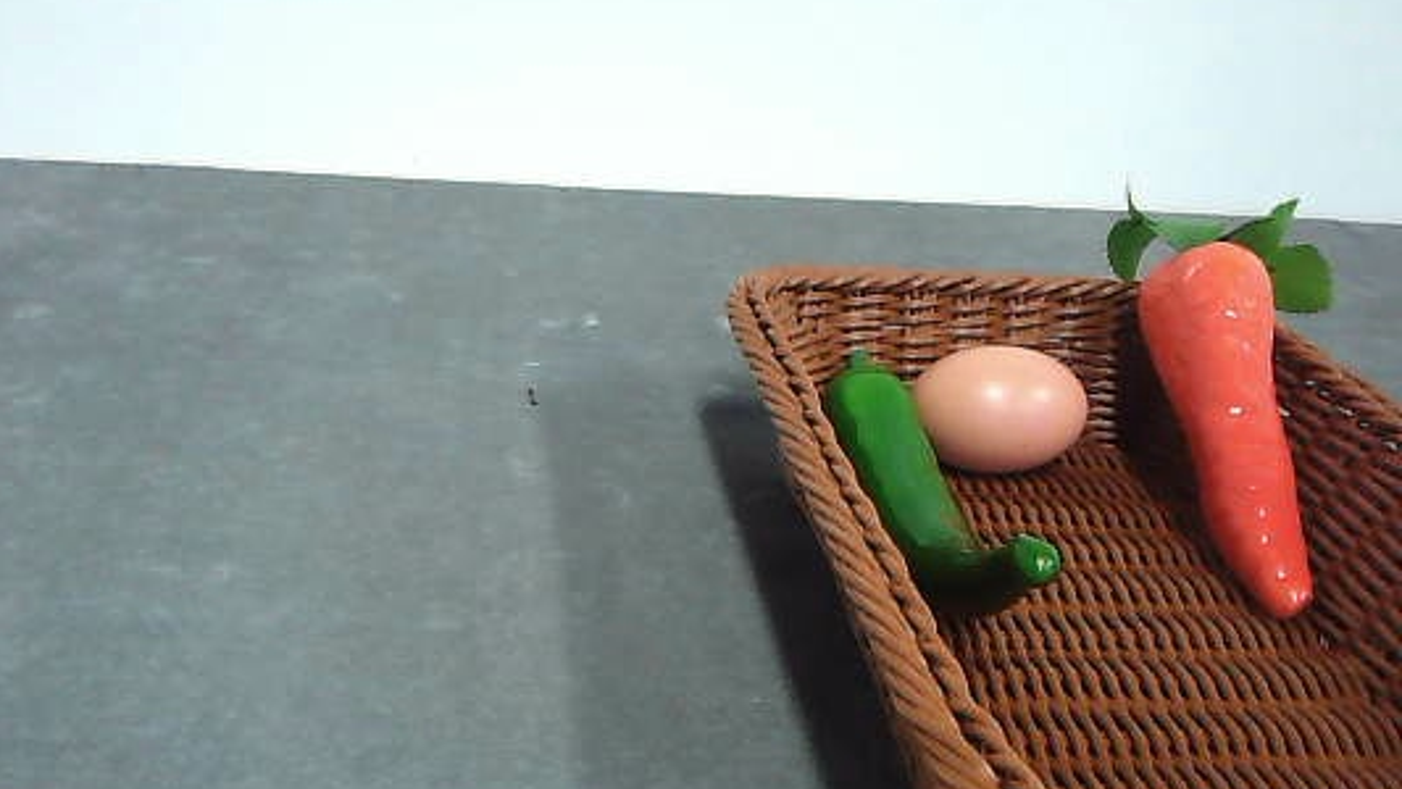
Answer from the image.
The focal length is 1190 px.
The peach-brown egg has a width of 5.6 centimeters.
From the viewpoint of this photo, the peach-brown egg is 40.2 centimeters away.
The distance between the lens and the orange carrot is 38.2 centimeters.
Looking at the basket and the green pepper, the camera sits closer to the basket.
